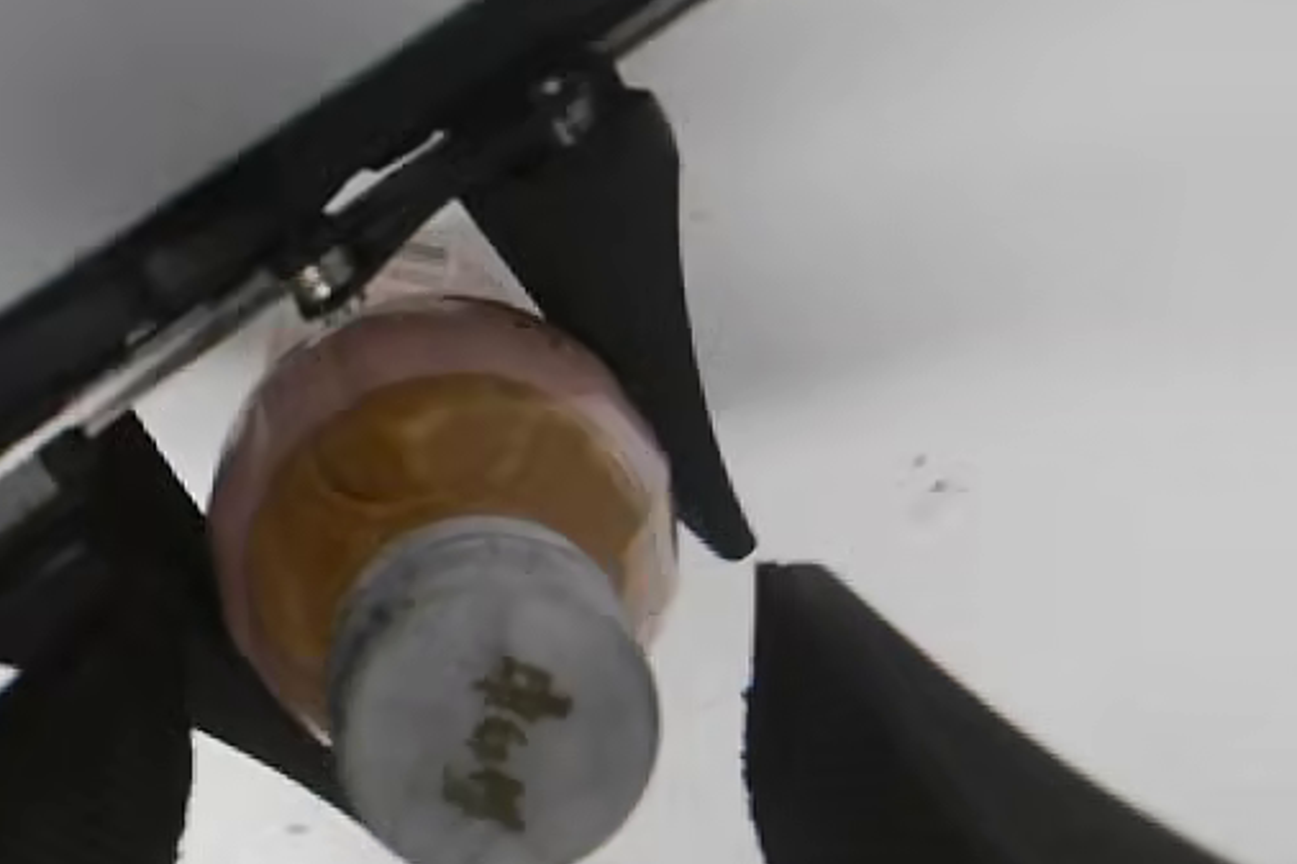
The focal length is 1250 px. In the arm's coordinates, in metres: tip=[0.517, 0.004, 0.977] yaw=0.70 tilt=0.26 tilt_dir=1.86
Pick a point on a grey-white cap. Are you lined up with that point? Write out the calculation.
Grey-white cap: at (490, 734)
Spot straight below the gripper: (478, 667)
Error right in the image ~ 0.000 m
Error up in the image ~ 0.000 m
Image right, in the arm's axes = (cos(yaw), sin(yaw)) = (cos(0.70), sin(0.70)) = (0.765, 0.644)
Image up, in the arm's axes = (-sin(yaw), cos(yaw)) = (-0.644, 0.765)
Move = error right * image right + error up * image up = 0.000 * (0.765, 0.644) + 0.000 * (-0.644, 0.765) = (0.000, 0.000) m
Goal = tip + move = (0.517, 0.004) + (0.000, 0.000) = (0.517, 0.004) m
Length of the move = sqrt(0.000**2 + 0.000**2) = 0.000 m
Lined up (within 0.02 m)? 0.000 < 0.02, so yes
